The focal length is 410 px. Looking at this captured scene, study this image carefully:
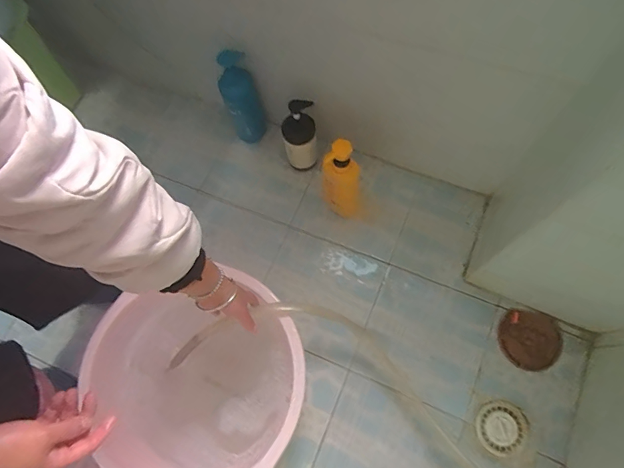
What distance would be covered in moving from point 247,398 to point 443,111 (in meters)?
0.682

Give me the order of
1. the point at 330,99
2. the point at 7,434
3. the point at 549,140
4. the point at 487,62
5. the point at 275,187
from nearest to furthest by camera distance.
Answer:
the point at 7,434, the point at 487,62, the point at 549,140, the point at 330,99, the point at 275,187

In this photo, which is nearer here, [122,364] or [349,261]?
[122,364]

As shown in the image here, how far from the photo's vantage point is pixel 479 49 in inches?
25.18

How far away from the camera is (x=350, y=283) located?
3.001ft

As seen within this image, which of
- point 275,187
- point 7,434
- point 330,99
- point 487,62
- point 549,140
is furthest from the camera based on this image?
point 275,187

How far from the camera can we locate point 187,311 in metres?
0.801

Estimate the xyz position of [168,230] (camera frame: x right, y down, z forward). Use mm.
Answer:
(-151, -3, 430)

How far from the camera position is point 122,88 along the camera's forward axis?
1.046 m

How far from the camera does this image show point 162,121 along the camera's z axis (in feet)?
3.393

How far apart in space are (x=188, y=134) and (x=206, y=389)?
0.615 metres

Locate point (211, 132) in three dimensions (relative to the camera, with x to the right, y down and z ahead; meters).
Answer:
(-0.257, -0.260, 1.040)

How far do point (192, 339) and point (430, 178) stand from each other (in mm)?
640

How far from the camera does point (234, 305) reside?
2.194 ft

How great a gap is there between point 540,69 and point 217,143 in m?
0.715

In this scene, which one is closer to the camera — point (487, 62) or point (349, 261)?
point (487, 62)

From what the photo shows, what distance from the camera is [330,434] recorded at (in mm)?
816

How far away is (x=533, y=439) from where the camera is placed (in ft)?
2.611

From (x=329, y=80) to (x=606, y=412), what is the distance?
76.0cm

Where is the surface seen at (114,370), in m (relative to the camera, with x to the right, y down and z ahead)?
(-0.382, 0.264, 0.788)

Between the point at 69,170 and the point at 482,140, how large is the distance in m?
0.758

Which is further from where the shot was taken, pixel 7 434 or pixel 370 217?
pixel 370 217

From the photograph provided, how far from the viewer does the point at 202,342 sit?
805mm
